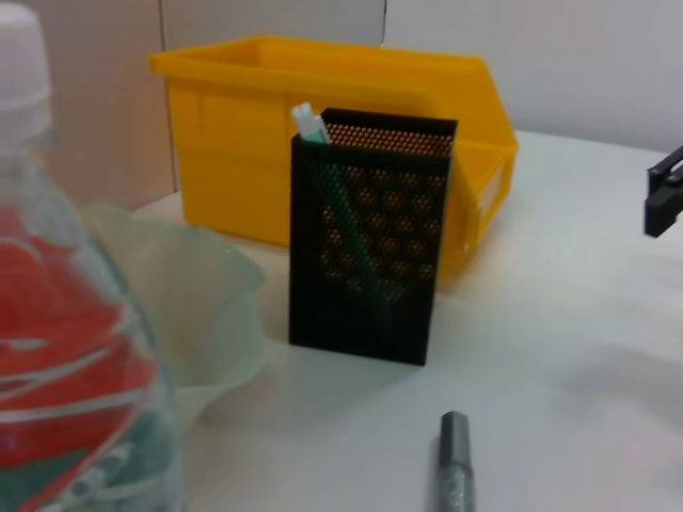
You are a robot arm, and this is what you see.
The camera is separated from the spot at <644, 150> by 71 cm.
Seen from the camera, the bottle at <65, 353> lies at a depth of 10 cm.
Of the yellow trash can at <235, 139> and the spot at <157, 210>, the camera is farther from the spot at <157, 210>.
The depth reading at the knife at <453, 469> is 24 cm.
